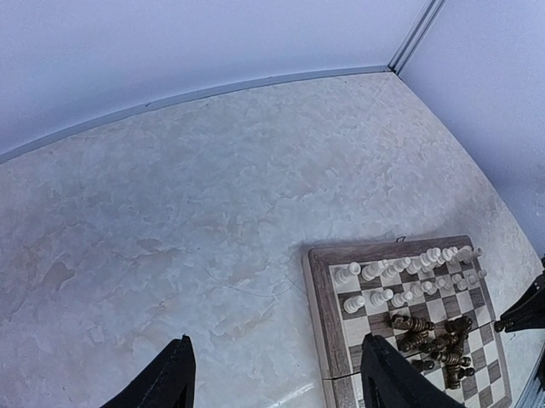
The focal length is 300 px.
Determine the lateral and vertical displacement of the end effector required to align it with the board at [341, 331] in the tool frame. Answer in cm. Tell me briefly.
Move 7.0 centimeters right and 15.7 centimeters down.

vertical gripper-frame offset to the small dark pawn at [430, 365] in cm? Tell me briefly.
Moving 20.6 centimeters down aligns it.

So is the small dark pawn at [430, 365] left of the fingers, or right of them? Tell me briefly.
Right.

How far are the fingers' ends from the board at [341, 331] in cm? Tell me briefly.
Estimated at 22.0 centimeters.

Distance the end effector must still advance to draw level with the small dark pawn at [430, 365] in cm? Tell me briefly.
10.8 centimeters in the pointing direction.

